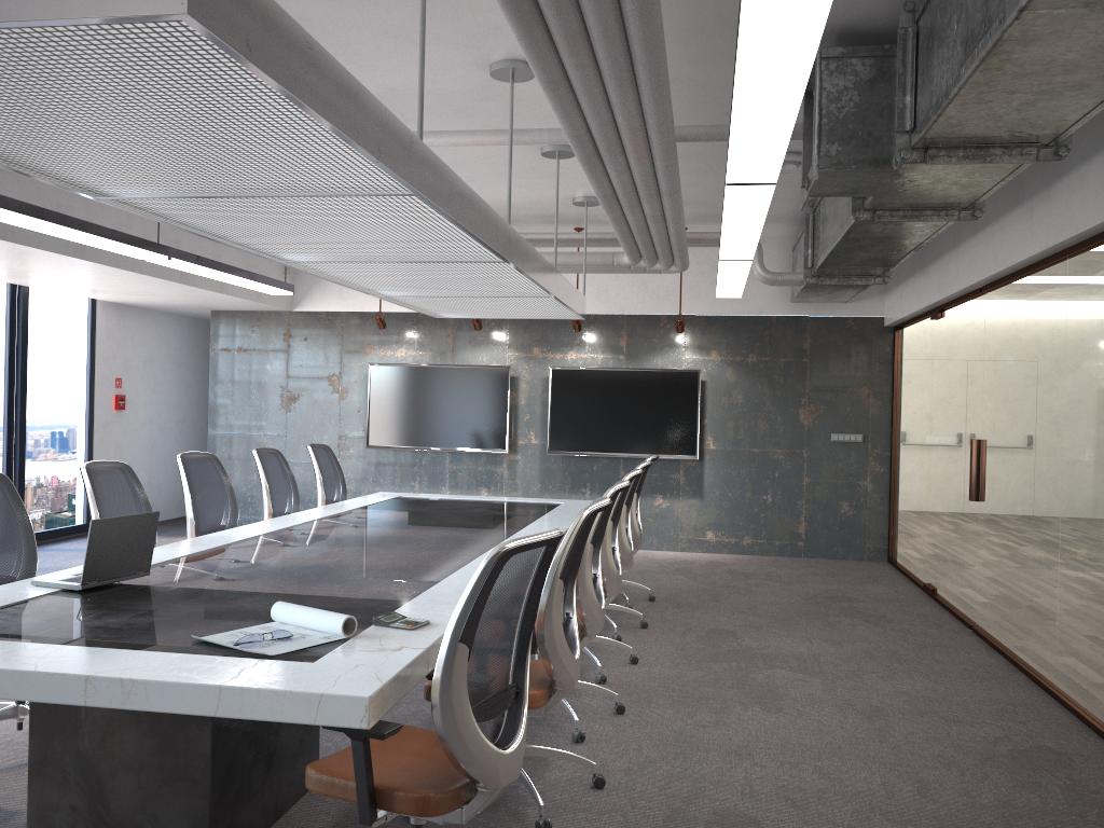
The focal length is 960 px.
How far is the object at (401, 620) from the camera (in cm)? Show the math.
Endpoints: (375, 617), (426, 624)
True span: about 17.9 cm
Span in pixels = sqrt((426 - 375)^2 + (624 - 617)^2) = 51 px
Depth = focal length * true span / span in pixels = 960 * 17.9 / 51 = 336.9 cm
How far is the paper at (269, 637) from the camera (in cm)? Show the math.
Endpoints: (195, 638), (357, 621)
True span: about 52.3 cm
Span in pixels = sqrt((357 - 195)^2 + (638 - 621)^2) = 163 px
Depth = focal length * true span / span in pixels = 960 * 52.3 / 163 = 308.0 cm
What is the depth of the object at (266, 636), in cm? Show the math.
Endpoints: (234, 642), (291, 633)
True span: about 18.0 cm
Span in pixels = sqrt((291 - 234)^2 + (642 - 633)^2) = 58 px
Depth = focal length * true span / span in pixels = 960 * 18.0 / 58 = 297.9 cm
